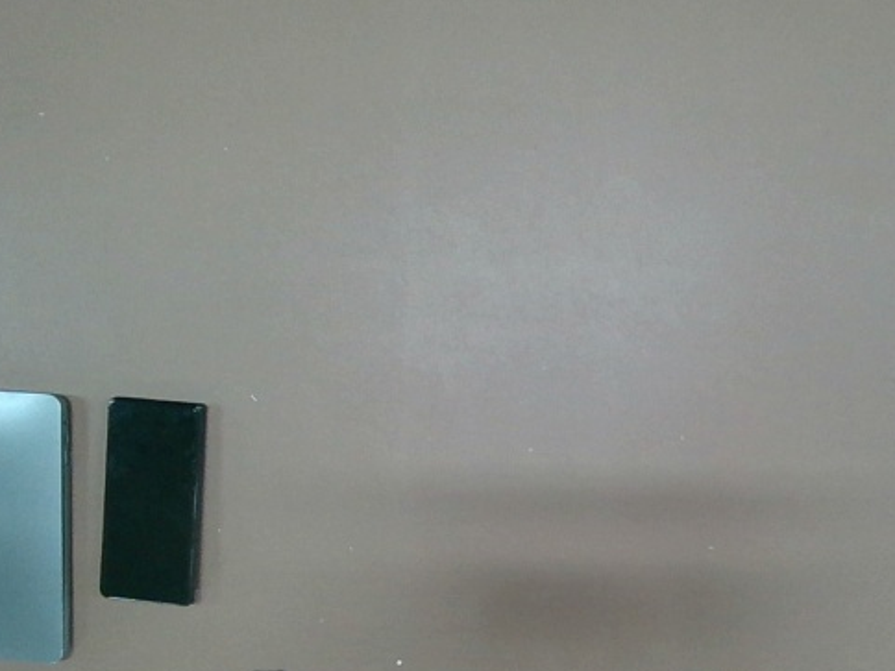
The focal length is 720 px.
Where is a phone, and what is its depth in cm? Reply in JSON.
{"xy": [152, 500], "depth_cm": 54.3}
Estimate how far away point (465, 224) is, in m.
0.53
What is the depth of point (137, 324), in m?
0.54
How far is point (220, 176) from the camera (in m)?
0.53
